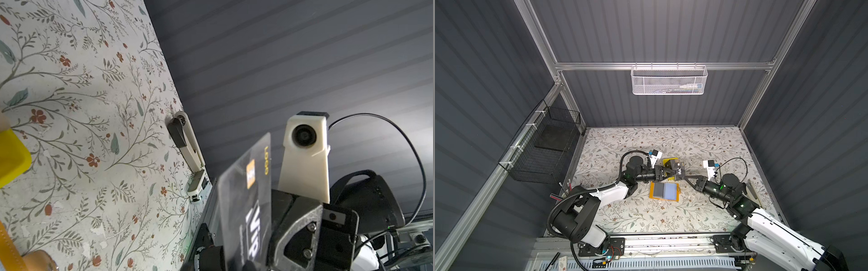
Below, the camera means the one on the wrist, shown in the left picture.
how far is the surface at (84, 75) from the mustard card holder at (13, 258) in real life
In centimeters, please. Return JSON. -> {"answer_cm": 22.6}
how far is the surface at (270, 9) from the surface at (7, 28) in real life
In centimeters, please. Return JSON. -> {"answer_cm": 53.3}
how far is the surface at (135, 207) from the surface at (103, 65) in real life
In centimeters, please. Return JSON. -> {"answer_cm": 22.1}
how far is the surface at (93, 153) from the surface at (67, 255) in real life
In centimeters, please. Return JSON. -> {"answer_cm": 11.9}
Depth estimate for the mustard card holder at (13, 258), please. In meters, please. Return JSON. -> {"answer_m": 0.171}
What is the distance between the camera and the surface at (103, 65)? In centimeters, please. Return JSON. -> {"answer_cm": 35.5}
